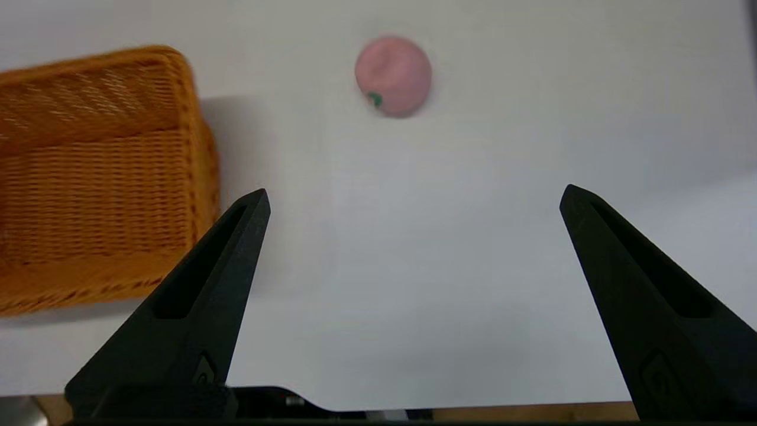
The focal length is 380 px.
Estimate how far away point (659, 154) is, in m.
0.337
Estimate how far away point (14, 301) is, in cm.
29.3
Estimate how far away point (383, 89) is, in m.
0.333
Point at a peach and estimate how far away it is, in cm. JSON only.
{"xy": [392, 75], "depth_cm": 32.8}
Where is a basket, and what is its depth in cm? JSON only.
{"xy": [89, 171], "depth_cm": 38.2}
